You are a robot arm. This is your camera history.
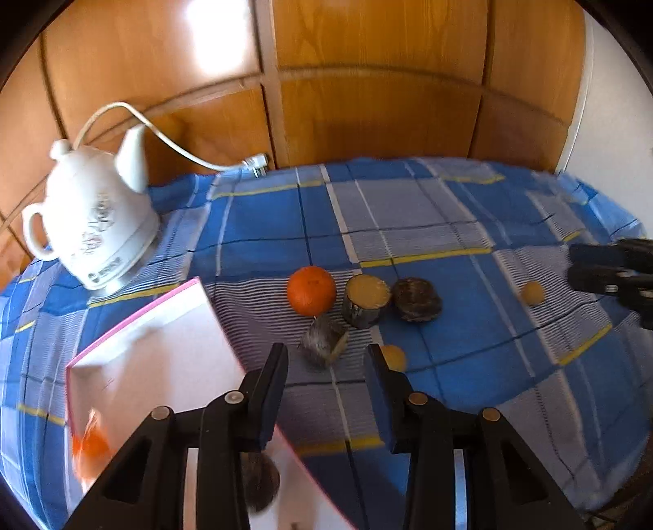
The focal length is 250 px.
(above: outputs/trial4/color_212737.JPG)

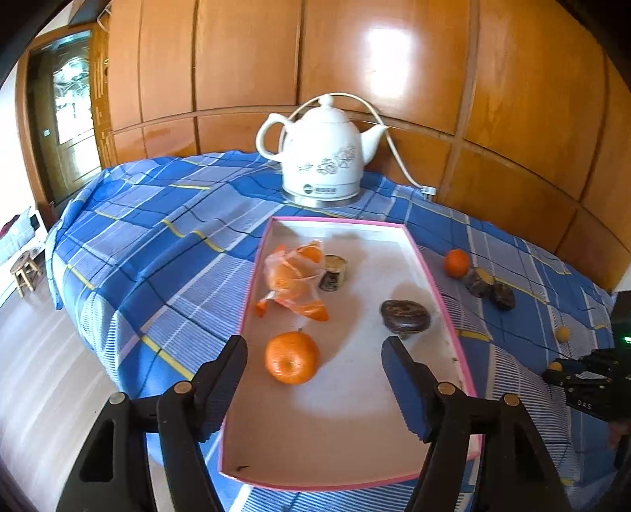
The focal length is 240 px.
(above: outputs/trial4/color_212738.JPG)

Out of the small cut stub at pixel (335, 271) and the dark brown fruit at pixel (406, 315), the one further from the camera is the small cut stub.
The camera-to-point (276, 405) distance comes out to 16.6 centimeters.
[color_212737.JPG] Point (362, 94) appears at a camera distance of 30.1 centimeters.
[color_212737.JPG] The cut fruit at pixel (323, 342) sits 15.9 centimeters from the camera.
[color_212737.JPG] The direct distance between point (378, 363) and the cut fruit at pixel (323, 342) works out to 6.4 centimeters.
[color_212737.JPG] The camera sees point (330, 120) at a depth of 33.3 centimeters.
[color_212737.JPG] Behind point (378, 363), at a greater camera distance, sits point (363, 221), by 17.7 centimeters.
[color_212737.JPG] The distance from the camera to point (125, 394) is 15.3 centimeters.
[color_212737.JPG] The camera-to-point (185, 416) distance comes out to 6.7 centimeters.
